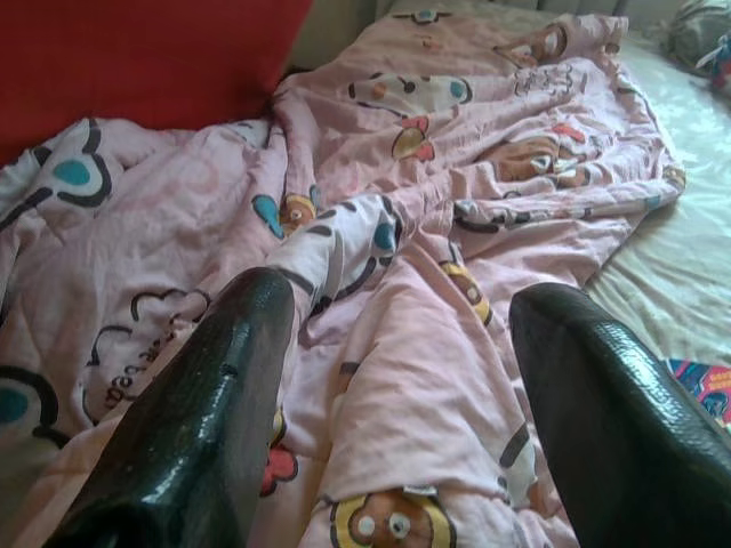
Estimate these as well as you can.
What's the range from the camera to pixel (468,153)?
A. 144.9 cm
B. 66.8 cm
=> B
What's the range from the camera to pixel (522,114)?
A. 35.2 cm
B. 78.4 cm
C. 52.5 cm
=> B
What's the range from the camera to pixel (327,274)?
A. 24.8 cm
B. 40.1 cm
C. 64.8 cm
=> B
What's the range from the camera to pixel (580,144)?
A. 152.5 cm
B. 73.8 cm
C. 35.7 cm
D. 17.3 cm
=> B
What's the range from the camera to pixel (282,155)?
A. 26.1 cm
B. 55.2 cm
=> B
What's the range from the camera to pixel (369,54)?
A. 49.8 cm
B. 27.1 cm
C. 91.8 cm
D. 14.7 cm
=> C
